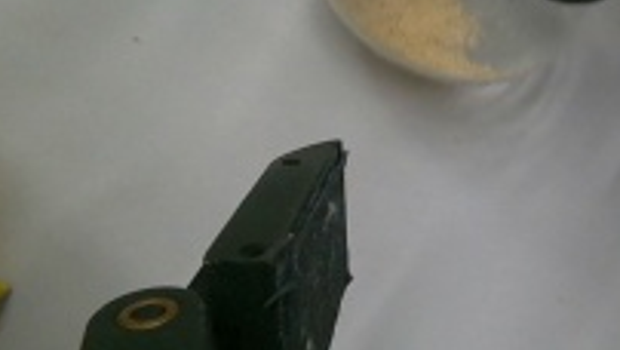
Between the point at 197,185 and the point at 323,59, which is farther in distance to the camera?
the point at 323,59

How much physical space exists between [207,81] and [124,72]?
0.02 metres

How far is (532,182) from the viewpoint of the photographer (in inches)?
7.41

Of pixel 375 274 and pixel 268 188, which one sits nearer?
pixel 268 188

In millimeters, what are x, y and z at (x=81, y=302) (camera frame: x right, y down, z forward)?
(-49, 28, 160)

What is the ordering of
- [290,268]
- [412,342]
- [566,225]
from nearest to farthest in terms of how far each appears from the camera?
[290,268] < [412,342] < [566,225]

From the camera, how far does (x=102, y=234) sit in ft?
0.55

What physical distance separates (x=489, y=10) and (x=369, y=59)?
0.143ft

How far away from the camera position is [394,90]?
19.8 centimetres

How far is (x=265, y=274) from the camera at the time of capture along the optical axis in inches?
2.93

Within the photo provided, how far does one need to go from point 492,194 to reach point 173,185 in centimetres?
8.5

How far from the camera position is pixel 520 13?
210 millimetres

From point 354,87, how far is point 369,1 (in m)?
0.03

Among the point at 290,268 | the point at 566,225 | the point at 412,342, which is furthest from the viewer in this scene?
the point at 566,225

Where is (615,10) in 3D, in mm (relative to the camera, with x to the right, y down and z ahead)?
(110, -60, 226)

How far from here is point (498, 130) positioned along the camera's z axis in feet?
0.64

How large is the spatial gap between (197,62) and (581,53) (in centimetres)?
12.4

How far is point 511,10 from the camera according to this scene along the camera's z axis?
20.9 cm

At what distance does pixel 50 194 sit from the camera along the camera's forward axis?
6.72 inches

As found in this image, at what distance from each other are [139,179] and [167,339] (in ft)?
0.36

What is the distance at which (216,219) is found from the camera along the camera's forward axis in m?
0.17

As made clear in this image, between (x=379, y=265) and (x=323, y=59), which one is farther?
(x=323, y=59)

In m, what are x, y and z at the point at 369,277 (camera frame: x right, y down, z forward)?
(0.016, 0.026, 0.169)
